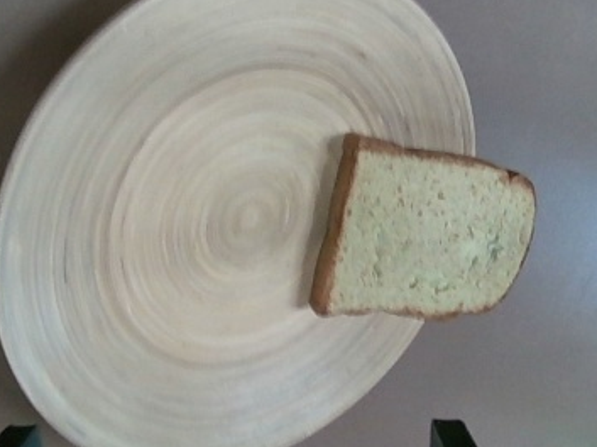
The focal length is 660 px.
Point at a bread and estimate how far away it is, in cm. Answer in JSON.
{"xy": [428, 237], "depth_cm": 41.8}
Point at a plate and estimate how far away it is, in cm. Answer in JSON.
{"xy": [161, 217], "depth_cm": 35.1}
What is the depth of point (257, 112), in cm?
36.2
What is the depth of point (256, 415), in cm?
41.5
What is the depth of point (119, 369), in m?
0.351
